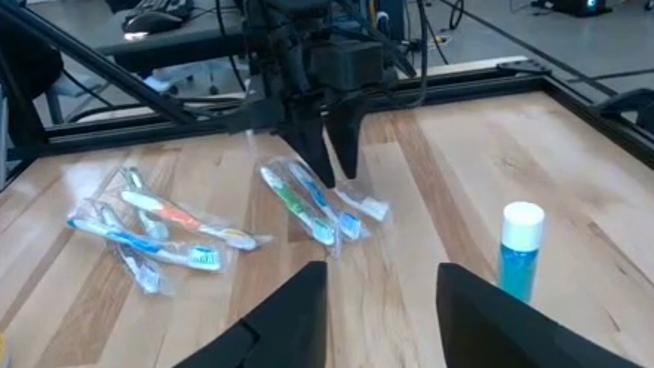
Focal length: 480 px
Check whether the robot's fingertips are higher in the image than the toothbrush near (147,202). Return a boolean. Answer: false
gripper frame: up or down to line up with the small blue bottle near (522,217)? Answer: down
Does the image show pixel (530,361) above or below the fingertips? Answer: below
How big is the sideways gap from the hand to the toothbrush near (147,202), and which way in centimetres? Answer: left 20.3
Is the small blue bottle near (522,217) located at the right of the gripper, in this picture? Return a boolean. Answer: true
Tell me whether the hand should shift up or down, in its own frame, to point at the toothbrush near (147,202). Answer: down
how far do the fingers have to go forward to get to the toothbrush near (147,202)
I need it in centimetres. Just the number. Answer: 35.7
